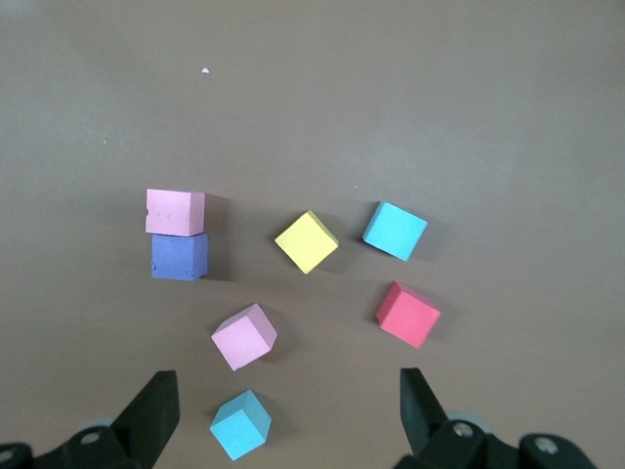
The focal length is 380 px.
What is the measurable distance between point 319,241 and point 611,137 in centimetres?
42.8

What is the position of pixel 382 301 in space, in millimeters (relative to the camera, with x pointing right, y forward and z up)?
(101, 564, -97)

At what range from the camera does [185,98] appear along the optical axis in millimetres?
550

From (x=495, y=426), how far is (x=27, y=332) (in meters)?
0.757

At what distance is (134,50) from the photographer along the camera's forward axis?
21.52 inches

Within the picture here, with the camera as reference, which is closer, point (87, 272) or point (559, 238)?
point (559, 238)

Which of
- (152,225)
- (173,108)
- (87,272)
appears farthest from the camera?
(87,272)

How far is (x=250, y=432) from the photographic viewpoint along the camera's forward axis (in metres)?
0.537

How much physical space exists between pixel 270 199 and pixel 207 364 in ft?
0.917

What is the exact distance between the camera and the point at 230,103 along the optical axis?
546 mm

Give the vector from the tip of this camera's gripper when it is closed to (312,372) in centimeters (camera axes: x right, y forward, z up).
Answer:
(0.7, 42.1, -15.2)

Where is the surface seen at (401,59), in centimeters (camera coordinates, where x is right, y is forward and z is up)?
(12.1, 52.3, 24.6)

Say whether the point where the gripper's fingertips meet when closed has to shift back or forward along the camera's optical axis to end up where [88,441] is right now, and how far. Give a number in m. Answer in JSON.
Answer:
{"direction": "back", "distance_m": 0.063}

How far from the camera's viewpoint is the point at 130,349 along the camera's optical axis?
0.600 m

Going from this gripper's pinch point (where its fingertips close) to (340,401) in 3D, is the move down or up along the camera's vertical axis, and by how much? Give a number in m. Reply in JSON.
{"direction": "down", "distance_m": 0.197}

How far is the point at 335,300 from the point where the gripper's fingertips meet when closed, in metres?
0.410

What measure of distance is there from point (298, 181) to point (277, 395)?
33.5 cm

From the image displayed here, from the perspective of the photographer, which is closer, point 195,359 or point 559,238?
point 559,238

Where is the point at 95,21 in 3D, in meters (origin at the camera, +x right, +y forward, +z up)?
(-0.320, 0.546, 0.314)

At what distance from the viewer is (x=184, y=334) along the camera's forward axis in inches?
23.33

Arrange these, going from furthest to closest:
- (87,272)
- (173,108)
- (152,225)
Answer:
1. (87,272)
2. (173,108)
3. (152,225)

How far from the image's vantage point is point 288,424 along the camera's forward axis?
59.8 cm

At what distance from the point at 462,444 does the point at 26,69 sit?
0.726 m

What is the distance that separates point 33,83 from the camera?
56.3 centimetres

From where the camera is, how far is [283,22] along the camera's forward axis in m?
0.528

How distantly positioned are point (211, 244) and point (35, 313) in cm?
31.6
